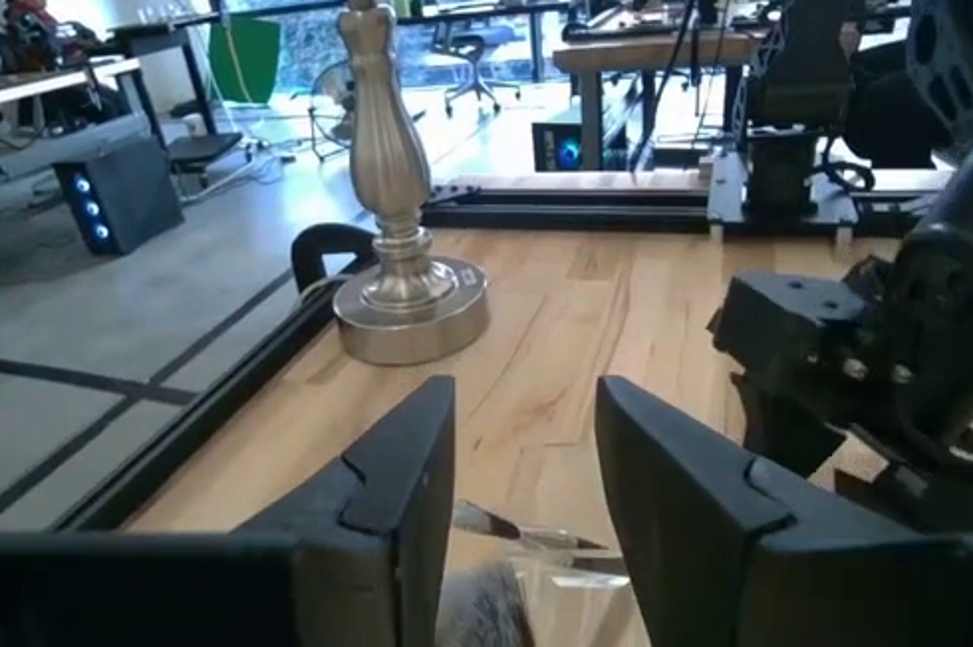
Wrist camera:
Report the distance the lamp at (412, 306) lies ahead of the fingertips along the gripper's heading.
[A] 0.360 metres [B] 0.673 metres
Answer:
[A]
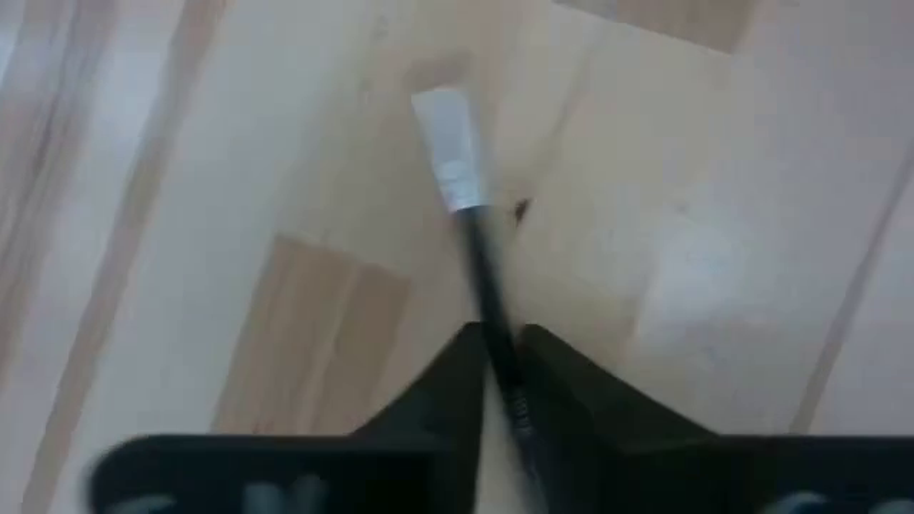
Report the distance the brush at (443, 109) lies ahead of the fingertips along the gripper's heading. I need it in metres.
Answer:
0.005 metres.
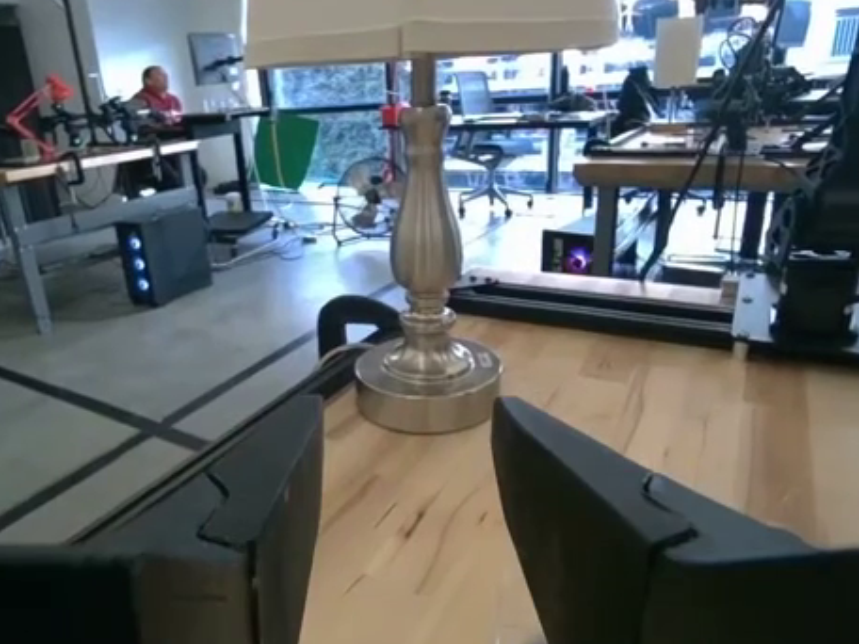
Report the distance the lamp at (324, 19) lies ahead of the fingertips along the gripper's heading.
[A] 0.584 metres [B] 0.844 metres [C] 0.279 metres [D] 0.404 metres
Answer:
[C]
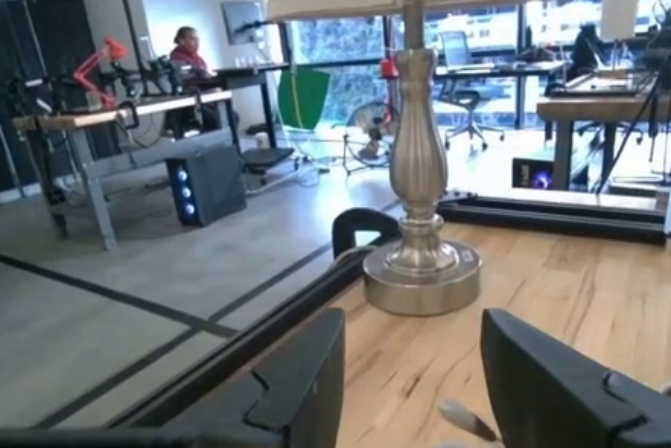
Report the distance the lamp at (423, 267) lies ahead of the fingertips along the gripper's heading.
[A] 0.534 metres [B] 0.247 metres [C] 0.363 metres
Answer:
[C]
